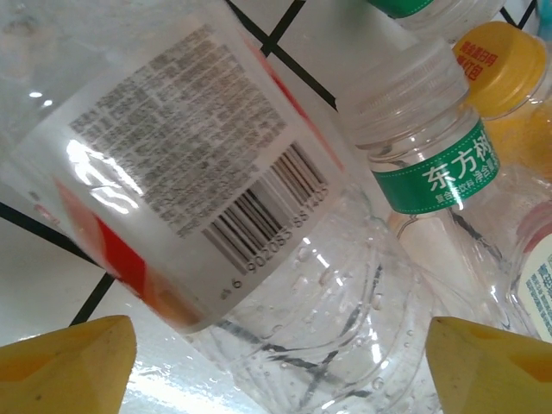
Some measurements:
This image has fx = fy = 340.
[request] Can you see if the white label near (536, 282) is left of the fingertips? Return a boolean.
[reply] False
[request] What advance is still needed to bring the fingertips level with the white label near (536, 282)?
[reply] 0.020 m.
